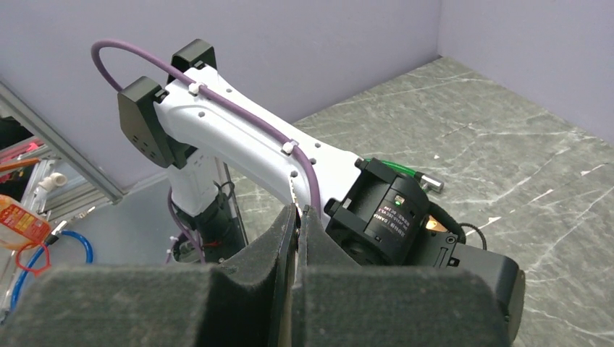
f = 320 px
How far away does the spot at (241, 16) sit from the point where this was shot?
69.5 centimeters

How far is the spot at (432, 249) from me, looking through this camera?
25.7 centimeters

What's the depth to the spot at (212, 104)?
26.6 centimeters

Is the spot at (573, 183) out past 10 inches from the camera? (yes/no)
yes

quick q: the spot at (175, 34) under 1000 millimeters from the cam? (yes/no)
yes

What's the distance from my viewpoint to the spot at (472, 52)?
82.8 centimeters

